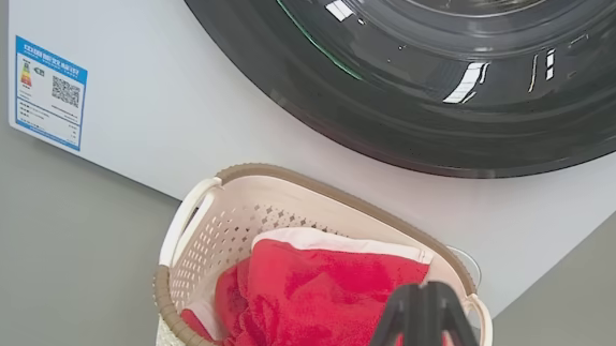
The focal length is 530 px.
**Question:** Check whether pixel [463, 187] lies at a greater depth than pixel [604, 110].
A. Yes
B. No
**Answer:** A

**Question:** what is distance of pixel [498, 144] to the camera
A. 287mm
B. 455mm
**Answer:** B

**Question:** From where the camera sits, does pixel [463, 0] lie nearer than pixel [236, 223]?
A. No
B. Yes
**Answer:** B

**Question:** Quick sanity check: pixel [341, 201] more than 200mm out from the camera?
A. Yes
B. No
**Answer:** A

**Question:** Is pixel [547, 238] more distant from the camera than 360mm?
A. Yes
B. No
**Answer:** A

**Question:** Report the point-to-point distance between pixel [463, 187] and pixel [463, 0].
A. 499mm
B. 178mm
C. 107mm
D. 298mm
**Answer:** B

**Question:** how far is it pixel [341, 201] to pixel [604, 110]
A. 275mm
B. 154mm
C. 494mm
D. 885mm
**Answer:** A

